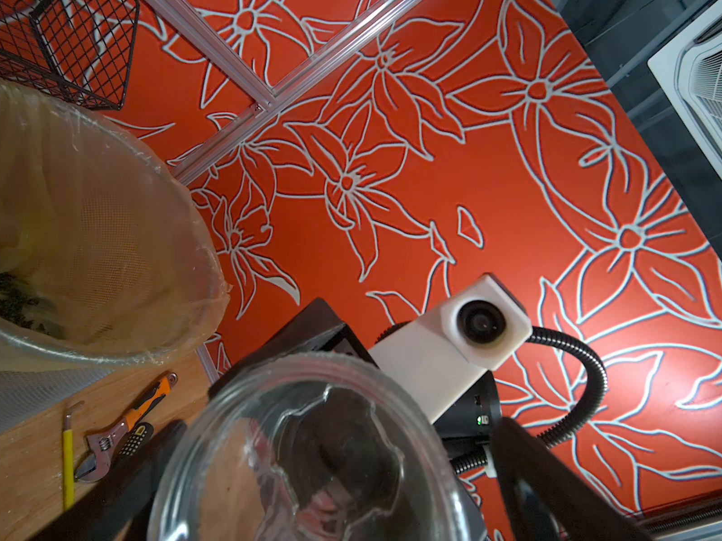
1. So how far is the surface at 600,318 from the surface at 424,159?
approximately 424 millimetres
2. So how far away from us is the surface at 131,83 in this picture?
approximately 461 millimetres
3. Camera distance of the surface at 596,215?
approximately 579 millimetres
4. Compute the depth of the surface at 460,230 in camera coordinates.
approximately 626 millimetres
